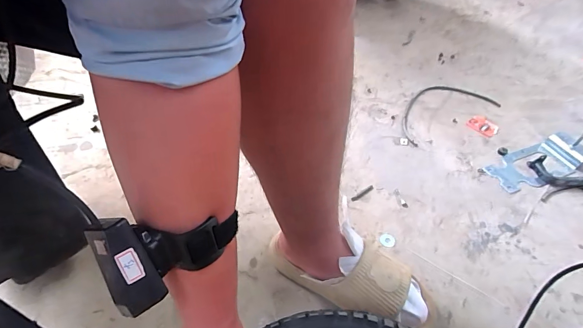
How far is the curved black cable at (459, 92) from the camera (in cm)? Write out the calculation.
Endpoints: (406, 142), (495, 100)
True span ≈ 25.8 cm
Span in pixels = √((495 - 406)² + (142 - 100)²) = 98 px
Focal length ≈ 350 px
Depth = focal length · true span / span in pixels = 350 · 25.8 / 98 = 92.1 cm
